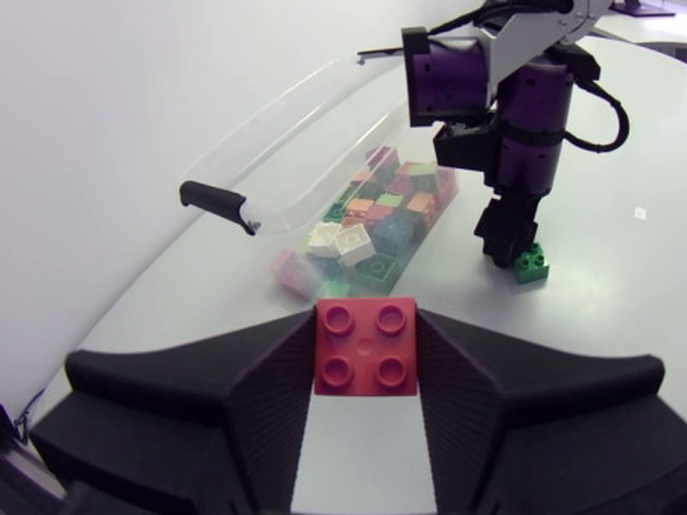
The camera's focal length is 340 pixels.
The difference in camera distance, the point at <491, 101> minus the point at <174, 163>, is -35.0 cm.
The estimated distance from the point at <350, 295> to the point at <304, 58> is 60.5 cm.
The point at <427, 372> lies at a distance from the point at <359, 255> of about 20.0 cm.
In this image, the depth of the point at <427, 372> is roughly 8.6 cm.
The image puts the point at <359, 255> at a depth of 28.3 cm.
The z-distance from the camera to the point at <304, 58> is 66.7 cm.
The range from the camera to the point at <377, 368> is 9.3 cm.
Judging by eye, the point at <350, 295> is 29.7 cm from the camera.
